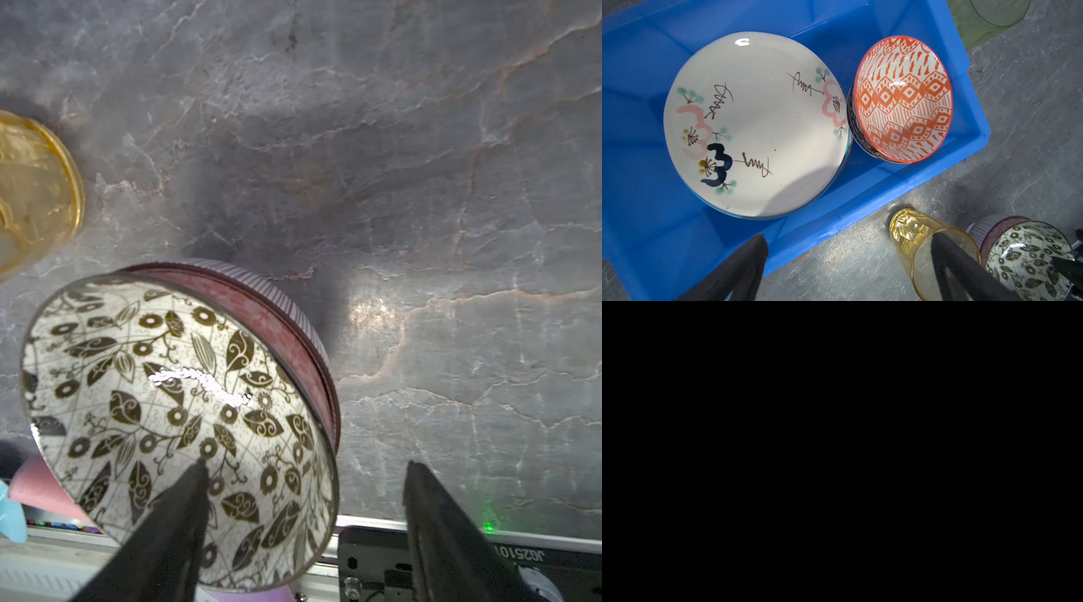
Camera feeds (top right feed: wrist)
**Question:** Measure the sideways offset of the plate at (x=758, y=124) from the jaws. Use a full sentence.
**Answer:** The off-center distance of the plate at (x=758, y=124) from the gripper centerline is 4.2in to the left.

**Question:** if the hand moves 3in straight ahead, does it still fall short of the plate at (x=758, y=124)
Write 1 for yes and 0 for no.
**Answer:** 1

